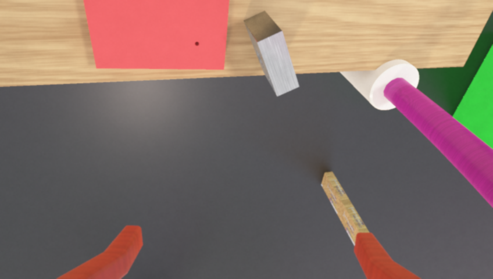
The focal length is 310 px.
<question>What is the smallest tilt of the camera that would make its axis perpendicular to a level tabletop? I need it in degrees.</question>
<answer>About 40°</answer>
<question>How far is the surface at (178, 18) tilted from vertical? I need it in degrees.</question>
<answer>About 90°</answer>
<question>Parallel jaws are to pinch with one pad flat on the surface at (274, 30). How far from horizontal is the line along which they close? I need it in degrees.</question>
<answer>About 1°</answer>
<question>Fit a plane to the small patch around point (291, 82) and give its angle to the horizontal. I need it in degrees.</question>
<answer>About 0°</answer>
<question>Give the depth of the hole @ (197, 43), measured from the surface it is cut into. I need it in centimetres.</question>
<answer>About 1cm</answer>
